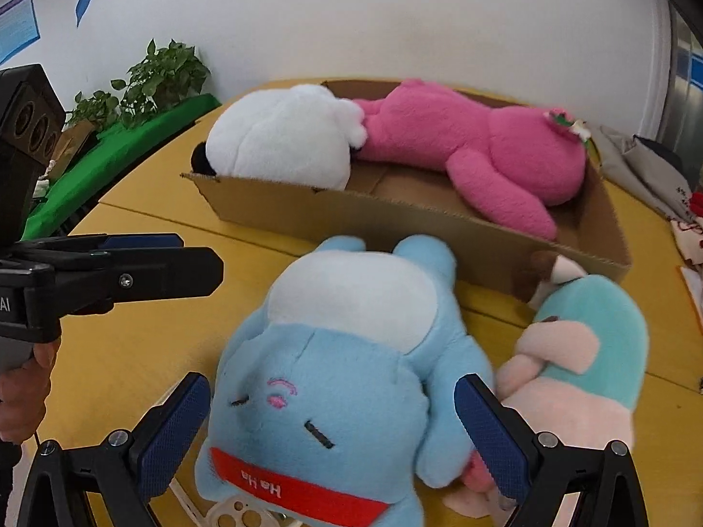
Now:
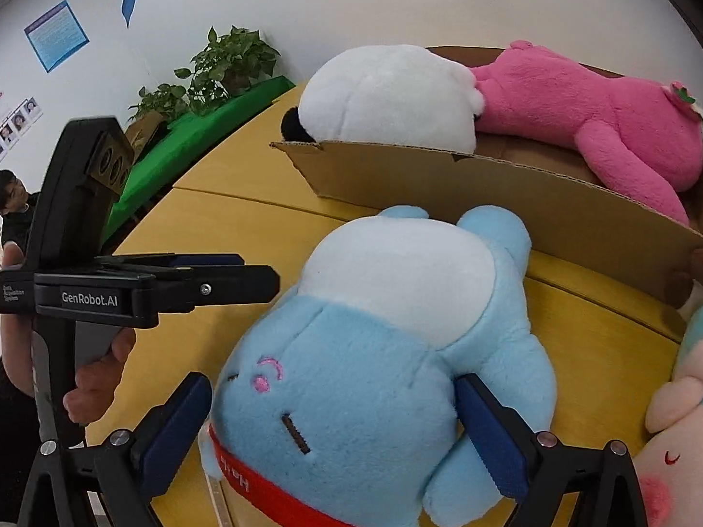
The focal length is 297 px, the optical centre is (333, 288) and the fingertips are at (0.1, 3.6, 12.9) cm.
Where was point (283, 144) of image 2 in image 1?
[190, 175]
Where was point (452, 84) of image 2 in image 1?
[329, 126]
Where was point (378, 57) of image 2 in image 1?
[269, 105]
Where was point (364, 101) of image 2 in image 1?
[253, 143]
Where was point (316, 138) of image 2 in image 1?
[216, 171]
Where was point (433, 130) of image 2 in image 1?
[307, 166]
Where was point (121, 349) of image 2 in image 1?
[44, 353]
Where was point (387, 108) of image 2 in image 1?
[270, 149]
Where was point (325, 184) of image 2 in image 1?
[223, 209]
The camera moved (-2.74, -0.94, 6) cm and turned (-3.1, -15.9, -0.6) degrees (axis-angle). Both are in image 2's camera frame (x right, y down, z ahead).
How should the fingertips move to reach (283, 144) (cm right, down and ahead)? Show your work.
Same point in image 1: (190, 175)
Lens distortion: too large to triangulate
Estimated depth ~ 23.9 cm
Right of the camera ~ -4.4 cm
Down from the camera ~ -12.9 cm
From the fingertips = (right, down, depth) - fingertips = (-4.4, -12.9, 23.9) - (0.1, 3.6, 12.9) = (-4.5, -16.5, 11.0) cm
Between the fingers? no
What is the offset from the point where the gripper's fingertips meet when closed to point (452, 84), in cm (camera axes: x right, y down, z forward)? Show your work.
Same point in image 1: (329, 126)
Lens distortion: too large to triangulate
Estimated depth ~ 18.8 cm
Right of the camera ~ 9.9 cm
Down from the camera ~ -17.0 cm
From the fingertips = (right, down, depth) - fingertips = (9.9, -17.0, 18.8) - (0.1, 3.6, 12.9) = (9.8, -20.6, 5.9) cm
Between the fingers? no
